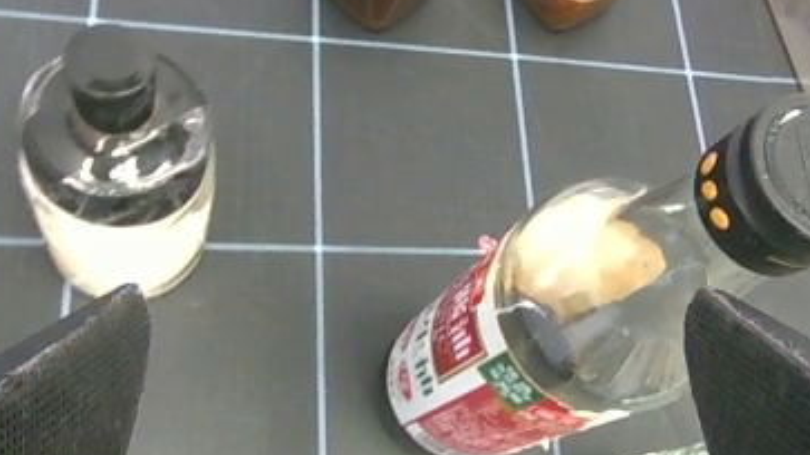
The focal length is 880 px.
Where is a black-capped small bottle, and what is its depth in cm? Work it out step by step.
Pixel: (117, 139)
Endpoints: (21, 160), (215, 160)
Apparent span = 215 − 21 = 194 px
Real span ≈ 5.9 cm
Depth = focal length × real span ÷ apparent span = 880 × 5.9 ÷ 194 = 26.8 cm
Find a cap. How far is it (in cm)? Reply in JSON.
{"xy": [793, 184], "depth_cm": 16.1}
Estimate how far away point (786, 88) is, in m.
0.504
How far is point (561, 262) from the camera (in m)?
0.224
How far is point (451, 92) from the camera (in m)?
0.440
